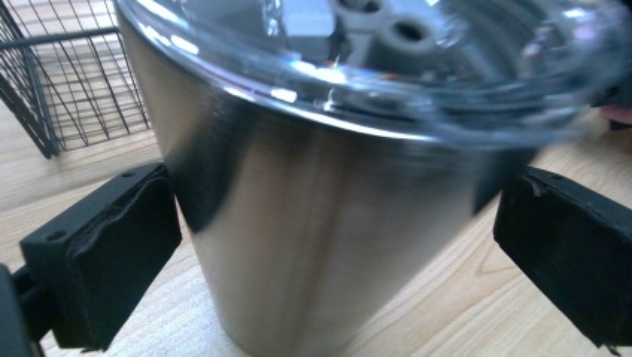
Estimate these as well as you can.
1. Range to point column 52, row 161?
21 centimetres
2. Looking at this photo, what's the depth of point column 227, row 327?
15 centimetres
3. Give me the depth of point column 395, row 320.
18 centimetres
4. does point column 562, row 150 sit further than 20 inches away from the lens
nope
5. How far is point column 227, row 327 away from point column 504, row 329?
15 centimetres
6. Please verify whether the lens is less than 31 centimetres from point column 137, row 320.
yep
